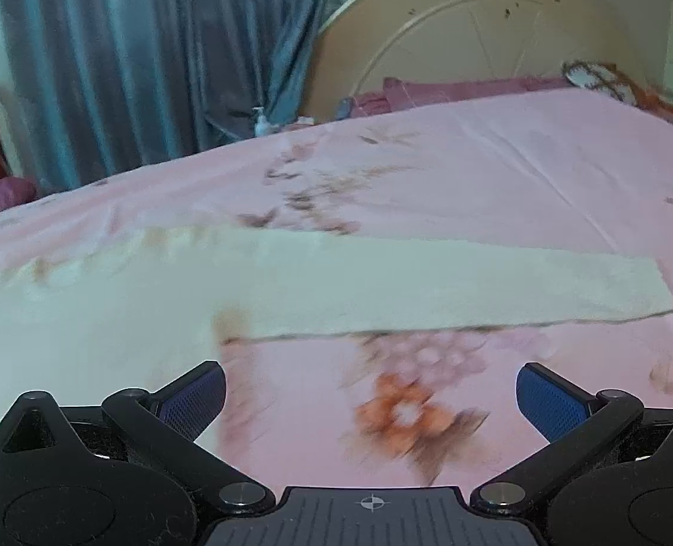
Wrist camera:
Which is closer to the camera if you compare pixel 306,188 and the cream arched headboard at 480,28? Pixel 306,188.
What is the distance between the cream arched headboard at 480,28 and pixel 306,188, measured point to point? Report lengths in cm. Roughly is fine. Roughly 154 centimetres.
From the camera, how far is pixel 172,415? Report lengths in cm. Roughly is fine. Roughly 10 centimetres.
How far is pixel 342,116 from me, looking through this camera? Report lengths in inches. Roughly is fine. Roughly 65 inches.
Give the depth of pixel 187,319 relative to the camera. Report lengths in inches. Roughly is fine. Roughly 14 inches.
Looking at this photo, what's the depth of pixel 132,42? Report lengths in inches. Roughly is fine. Roughly 53 inches.
